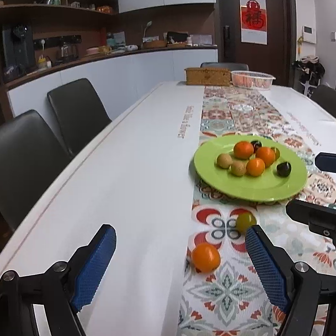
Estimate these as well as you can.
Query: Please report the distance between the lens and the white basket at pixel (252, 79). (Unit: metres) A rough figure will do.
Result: approximately 0.92 meters
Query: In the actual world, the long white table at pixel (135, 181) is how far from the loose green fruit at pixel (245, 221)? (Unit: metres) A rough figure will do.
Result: approximately 0.21 meters
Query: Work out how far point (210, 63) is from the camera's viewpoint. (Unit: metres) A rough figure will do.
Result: approximately 1.29 meters
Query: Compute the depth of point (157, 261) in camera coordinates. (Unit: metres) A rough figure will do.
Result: approximately 0.22 meters
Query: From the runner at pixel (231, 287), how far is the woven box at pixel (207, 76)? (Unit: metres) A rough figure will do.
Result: approximately 1.09 meters
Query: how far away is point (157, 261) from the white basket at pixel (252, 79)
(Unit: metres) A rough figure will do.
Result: approximately 1.03 meters
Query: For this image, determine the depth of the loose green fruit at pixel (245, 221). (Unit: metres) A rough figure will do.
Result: approximately 0.24 meters
